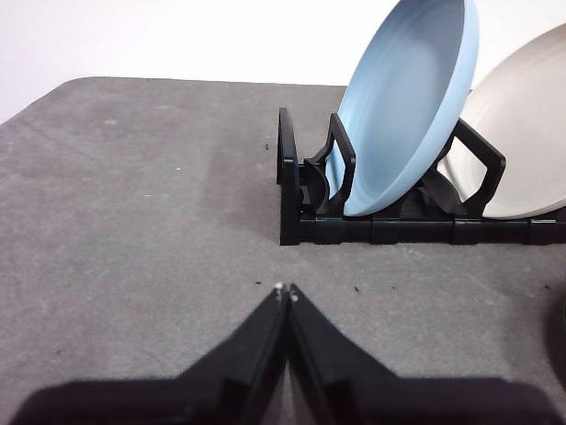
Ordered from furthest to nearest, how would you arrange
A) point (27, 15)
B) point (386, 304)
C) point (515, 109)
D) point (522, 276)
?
point (27, 15) → point (515, 109) → point (522, 276) → point (386, 304)

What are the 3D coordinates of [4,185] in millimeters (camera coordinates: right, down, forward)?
(-266, -26, 402)

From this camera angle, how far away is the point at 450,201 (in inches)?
14.36

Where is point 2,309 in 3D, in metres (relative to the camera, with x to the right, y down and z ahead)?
(-0.182, 0.063, 0.272)

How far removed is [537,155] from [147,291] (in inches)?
13.11

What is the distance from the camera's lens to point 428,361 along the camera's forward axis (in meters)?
0.25

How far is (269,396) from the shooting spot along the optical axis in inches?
3.77

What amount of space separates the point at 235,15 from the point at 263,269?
488 millimetres

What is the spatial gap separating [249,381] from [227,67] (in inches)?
26.78

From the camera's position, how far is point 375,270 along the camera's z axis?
12.52 inches

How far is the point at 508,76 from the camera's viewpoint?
0.41m

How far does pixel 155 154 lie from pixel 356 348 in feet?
1.38

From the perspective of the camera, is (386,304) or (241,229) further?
(241,229)

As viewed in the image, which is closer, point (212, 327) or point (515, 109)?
point (212, 327)

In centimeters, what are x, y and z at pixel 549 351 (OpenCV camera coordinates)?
(16.5, 8.7, 25.9)

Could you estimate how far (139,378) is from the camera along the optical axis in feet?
0.77

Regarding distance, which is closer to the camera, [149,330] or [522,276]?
[149,330]

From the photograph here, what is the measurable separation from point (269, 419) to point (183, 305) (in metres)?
0.20

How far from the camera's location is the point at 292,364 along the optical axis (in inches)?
4.25

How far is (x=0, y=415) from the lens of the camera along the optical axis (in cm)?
21.4

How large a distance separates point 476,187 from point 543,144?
0.06 m

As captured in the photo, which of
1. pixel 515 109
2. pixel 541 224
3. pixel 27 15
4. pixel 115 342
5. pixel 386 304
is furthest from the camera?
pixel 27 15

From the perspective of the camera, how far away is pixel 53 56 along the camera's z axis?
0.68m
